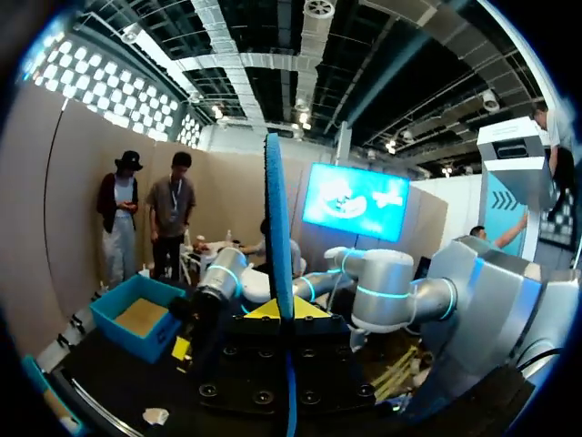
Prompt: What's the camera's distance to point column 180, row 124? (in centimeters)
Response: 505.2 cm

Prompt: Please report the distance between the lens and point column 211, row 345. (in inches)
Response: 24.5 in

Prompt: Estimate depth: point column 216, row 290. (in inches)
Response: 16.5 in

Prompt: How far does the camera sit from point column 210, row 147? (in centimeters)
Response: 664.6 cm

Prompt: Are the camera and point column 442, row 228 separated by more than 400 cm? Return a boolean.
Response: false

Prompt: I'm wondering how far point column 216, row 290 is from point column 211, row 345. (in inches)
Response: 16.4 in

